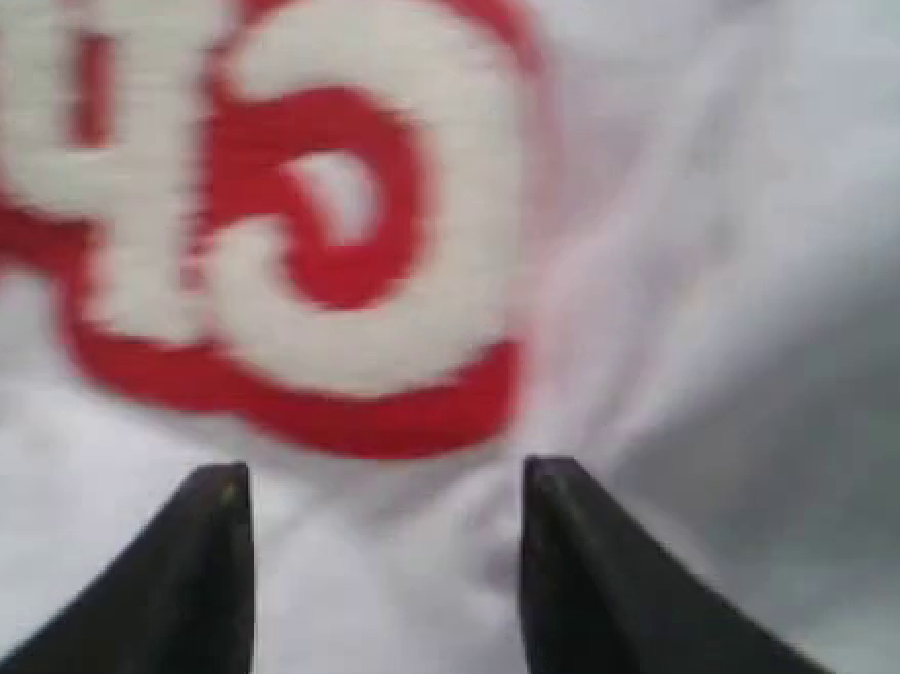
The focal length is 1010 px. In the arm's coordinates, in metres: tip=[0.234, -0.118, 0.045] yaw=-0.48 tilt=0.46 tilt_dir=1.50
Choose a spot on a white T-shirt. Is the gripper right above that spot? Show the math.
White T-shirt: pixel (671, 183)
Going straight down, the gripper lands at: (448, 467)
Error right in the image ≈ 0.039 m
Error up in the image ≈ 0.049 m
Image right, in the arm's axes = (cos(yaw), sin(yaw)) = (cos(-0.48), sin(-0.48)) = (0.887, -0.462)
Image up, in the arm's axes = (-sin(yaw), cos(yaw)) = (0.462, 0.887)
Move = error right × image right + error up × image up = 0.039 × (0.887, -0.462) + 0.049 × (0.462, 0.887) = (0.057, 0.025) m
Target = tip + move = (0.234, -0.118) + (0.057, 0.025) = (0.291, -0.093) m
Length of the move = √(0.057² + 0.025²) = 0.062 m
Lined up (within 0.02 m)? 0.062 ≥ 0.02, so no
